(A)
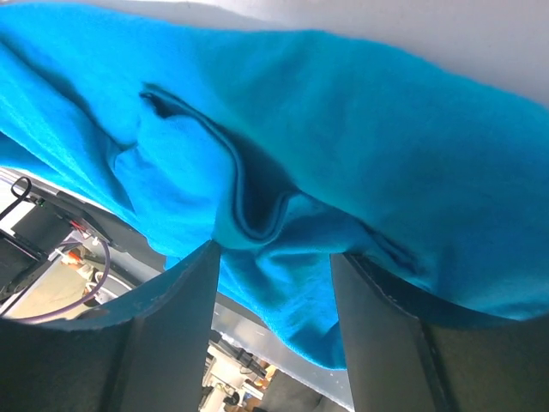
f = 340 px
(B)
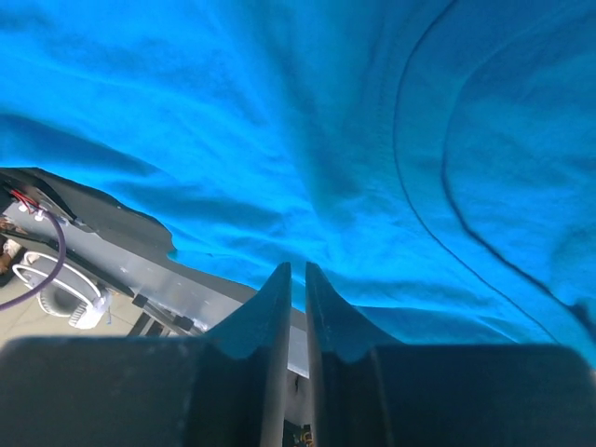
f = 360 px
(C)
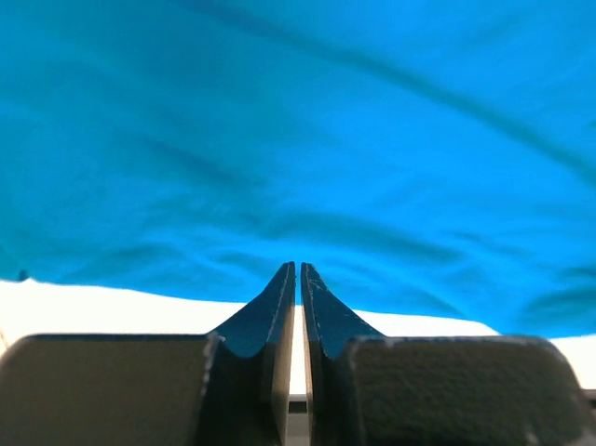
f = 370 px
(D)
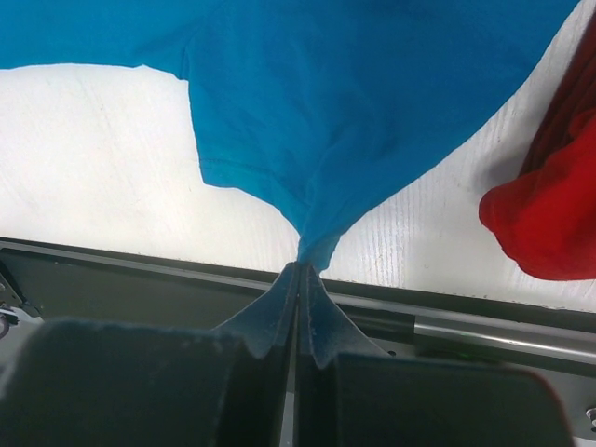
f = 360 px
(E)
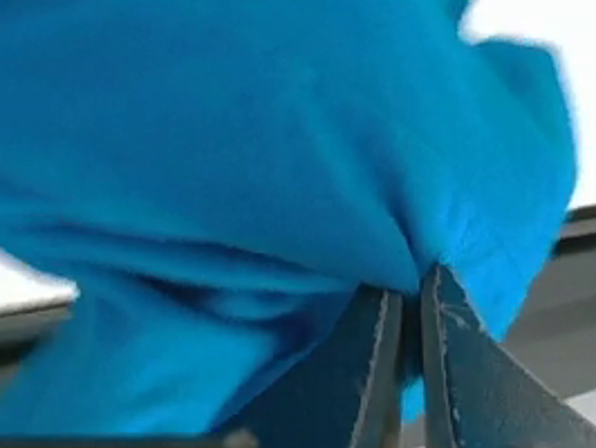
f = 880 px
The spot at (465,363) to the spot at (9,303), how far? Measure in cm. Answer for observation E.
23 cm
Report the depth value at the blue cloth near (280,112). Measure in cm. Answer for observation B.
13 cm
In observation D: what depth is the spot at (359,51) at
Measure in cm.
18 cm
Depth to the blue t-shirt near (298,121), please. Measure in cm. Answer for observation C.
16 cm
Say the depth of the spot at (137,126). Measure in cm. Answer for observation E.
18 cm
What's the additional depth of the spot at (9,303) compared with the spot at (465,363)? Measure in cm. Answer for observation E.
20 cm
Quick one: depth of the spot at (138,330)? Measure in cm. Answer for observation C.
23 cm
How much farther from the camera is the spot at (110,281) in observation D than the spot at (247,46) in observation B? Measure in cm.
24 cm
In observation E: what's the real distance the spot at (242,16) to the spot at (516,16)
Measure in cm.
16 cm
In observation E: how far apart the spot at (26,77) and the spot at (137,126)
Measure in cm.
2 cm
